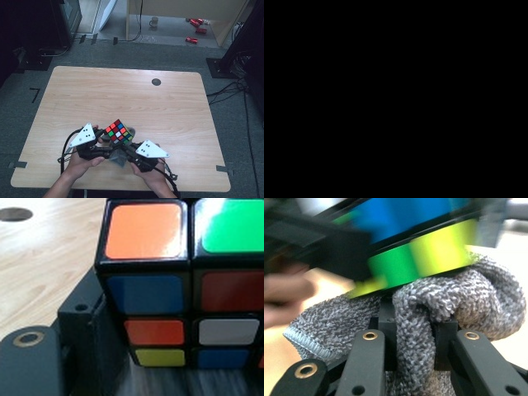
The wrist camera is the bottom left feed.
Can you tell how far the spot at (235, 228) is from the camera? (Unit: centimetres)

Close to 6.8 centimetres.

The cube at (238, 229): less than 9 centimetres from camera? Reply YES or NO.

YES

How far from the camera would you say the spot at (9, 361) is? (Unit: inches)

2.8 inches.

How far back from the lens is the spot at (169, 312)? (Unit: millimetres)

83 millimetres.

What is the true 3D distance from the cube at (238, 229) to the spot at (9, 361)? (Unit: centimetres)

5.5 centimetres

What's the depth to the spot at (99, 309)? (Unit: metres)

0.079 metres from the camera.

